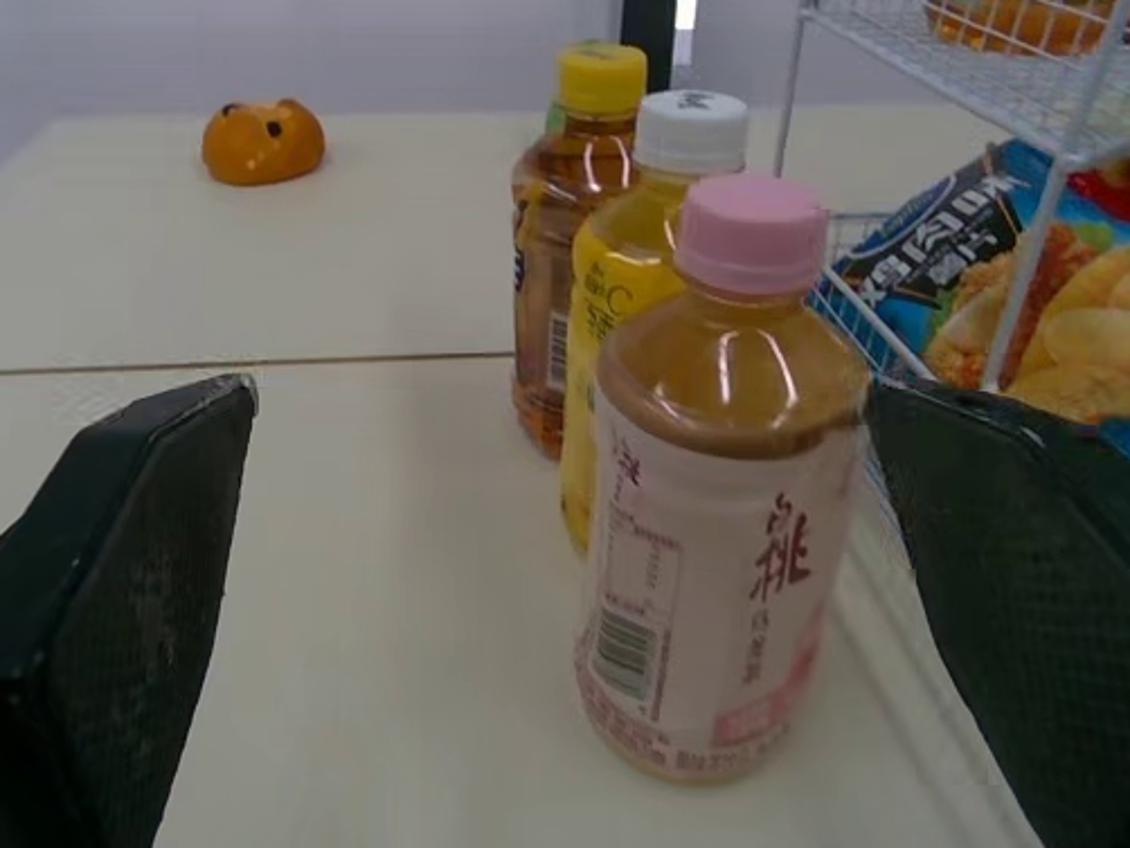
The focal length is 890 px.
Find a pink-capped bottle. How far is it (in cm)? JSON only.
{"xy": [719, 493], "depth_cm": 19.6}
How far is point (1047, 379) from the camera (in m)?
0.278
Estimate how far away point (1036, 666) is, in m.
0.072
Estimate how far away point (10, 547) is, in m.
0.064
